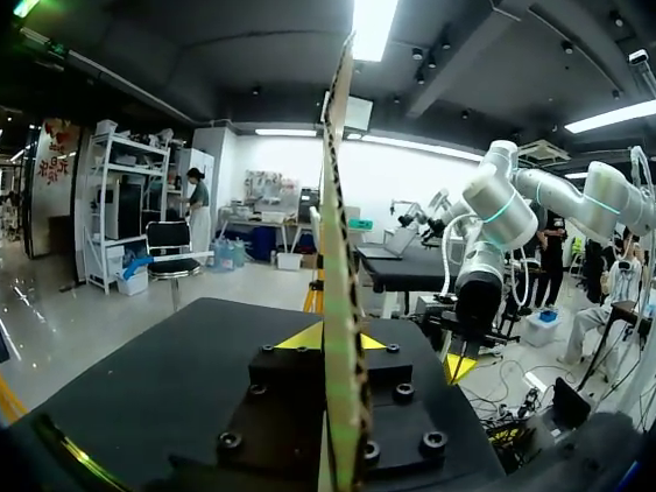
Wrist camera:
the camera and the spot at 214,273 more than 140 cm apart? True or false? true
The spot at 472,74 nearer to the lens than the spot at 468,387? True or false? false
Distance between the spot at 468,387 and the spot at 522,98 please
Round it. Around 444 cm.
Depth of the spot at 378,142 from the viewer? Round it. Its depth is about 461 cm.
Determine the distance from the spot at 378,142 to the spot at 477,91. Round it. roughly 228 cm
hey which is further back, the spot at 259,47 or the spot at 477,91 The spot at 477,91, I'd say.
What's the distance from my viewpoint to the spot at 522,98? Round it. It's 265 cm away.
